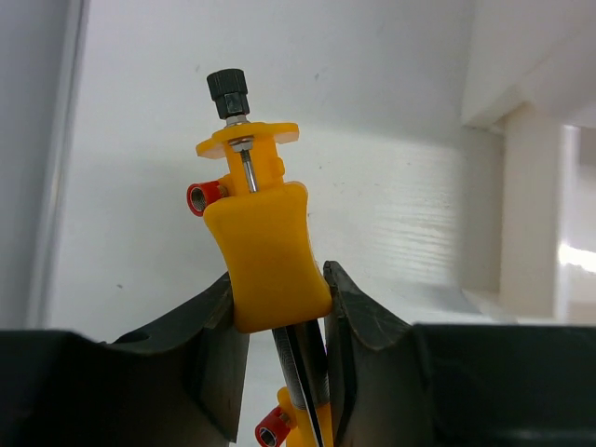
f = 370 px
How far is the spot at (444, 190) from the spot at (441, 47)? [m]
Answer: 0.097
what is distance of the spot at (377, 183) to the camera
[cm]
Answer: 24.9
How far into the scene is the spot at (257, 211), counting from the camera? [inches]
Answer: 4.2
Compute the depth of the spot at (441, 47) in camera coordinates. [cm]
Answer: 24.6
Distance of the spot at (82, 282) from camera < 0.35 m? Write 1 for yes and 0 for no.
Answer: 1
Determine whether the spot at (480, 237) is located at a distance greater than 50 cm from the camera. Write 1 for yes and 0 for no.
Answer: 0
